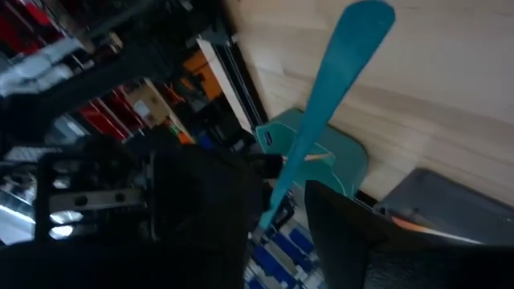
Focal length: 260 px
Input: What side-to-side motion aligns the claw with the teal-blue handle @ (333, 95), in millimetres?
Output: right by 18
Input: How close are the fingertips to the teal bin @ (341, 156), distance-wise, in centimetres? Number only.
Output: 30.8
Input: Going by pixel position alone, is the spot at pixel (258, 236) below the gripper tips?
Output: yes
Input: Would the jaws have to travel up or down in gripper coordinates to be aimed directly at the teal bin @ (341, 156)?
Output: down
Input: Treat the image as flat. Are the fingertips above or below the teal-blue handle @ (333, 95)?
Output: below
